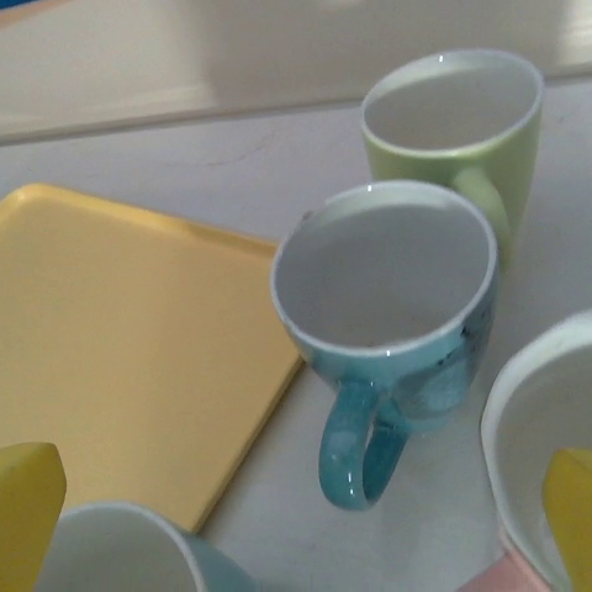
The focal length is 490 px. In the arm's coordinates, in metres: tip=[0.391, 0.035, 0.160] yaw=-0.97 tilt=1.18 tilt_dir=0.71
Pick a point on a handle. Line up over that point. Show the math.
Handle: at (354, 468)
Where the gripper would land: (390, 590)
Error right in the image ≈ 0.001 m
Error up in the image ≈ 0.022 m
Image right, in the arm's axes = (cos(yaw), sin(yaw)) = (cos(-0.97), sin(-0.97)) = (0.565, -0.825)
Image up, in the arm's axes = (-sin(yaw), cos(yaw)) = (0.825, 0.565)
Move = error right · image right + error up · image up = 0.001 · (0.565, -0.825) + 0.022 · (0.825, 0.565) = (0.019, 0.012) m
Goal = tip + move = (0.391, 0.035) + (0.019, 0.012) = (0.410, 0.047) m
Distance to move = √(0.019² + 0.012²) = 0.022 m
Lined up before moving (within 0.02 m)? 0.022 ≥ 0.02, so no
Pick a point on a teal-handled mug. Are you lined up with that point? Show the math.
Teal-handled mug: at (385, 278)
Where the gripper would land: (390, 590)
Error right in the image ≈ 0.018 m
Error up in the image ≈ 0.118 m
Image right, in the arm's axes = (cos(yaw), sin(yaw)) = (cos(-0.97), sin(-0.97)) = (0.565, -0.825)
Image up, in the arm's axes = (-sin(yaw), cos(yaw)) = (0.825, 0.565)
Move = error right · image right + error up · image up = 0.018 · (0.565, -0.825) + 0.118 · (0.825, 0.565) = (0.108, 0.052) m
Goal = tip + move = (0.391, 0.035) + (0.108, 0.052) = (0.499, 0.087) m
Distance to move = √(0.108² + 0.052²) = 0.120 m
Lined up (within 0.02 m)? 0.120 ≥ 0.02, so no
